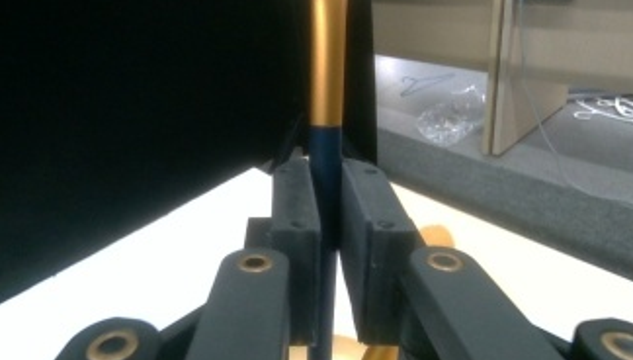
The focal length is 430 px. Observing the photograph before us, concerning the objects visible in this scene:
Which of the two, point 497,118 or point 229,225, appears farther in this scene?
point 497,118

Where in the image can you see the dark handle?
[325, 186]

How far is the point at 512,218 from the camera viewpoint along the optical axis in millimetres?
1542

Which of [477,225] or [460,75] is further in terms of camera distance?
[460,75]

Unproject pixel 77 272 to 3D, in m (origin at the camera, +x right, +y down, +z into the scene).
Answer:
(-0.233, 0.090, 0.397)

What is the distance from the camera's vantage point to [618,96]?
1.991m

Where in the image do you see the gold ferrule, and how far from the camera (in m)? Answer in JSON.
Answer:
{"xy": [327, 49], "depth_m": 0.083}

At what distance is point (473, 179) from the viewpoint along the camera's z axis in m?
1.684

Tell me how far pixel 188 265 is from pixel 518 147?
1.641m

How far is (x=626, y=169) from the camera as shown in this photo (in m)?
1.554

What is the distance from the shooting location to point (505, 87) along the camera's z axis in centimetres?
153.6

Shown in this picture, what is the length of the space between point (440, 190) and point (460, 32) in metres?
0.614

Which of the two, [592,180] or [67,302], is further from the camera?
[592,180]

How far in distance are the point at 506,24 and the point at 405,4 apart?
39.0cm

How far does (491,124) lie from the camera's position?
5.315ft

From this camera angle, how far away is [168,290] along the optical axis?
366mm

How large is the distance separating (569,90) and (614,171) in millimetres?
661

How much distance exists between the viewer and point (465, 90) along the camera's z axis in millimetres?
2175

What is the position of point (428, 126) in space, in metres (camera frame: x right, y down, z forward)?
(0.493, -0.240, 1.919)
